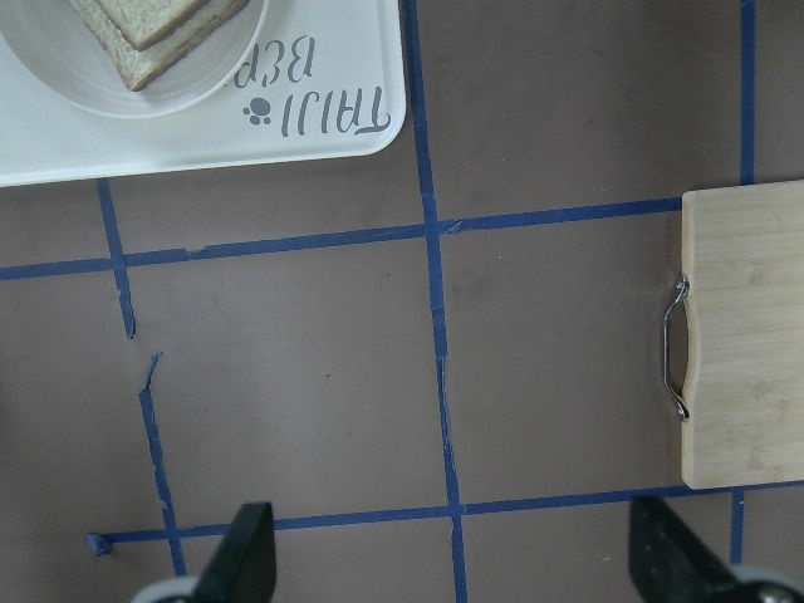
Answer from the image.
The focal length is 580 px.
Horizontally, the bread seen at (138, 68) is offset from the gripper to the left.
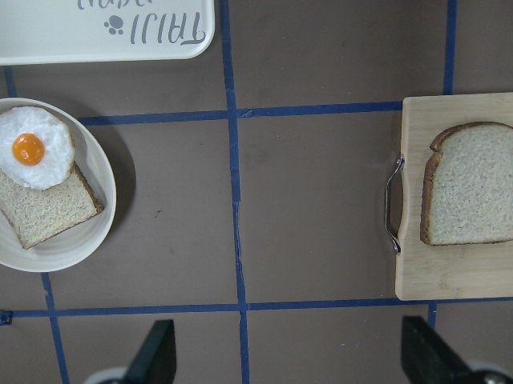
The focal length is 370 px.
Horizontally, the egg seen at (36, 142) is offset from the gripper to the left.
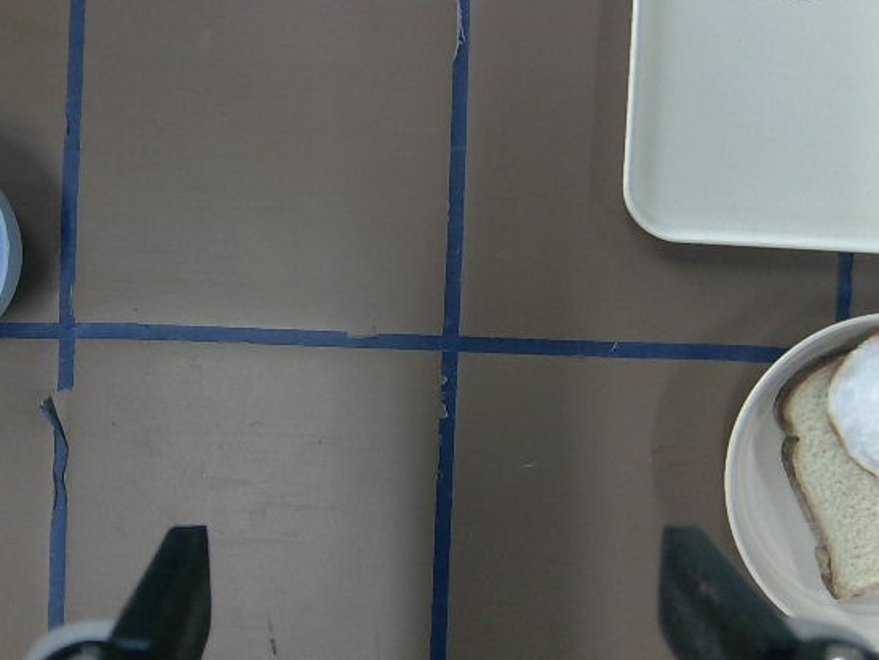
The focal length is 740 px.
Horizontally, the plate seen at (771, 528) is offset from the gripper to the right.
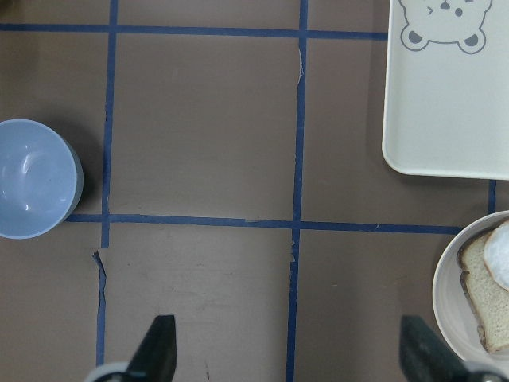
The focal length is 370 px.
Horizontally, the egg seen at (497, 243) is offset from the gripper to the right.
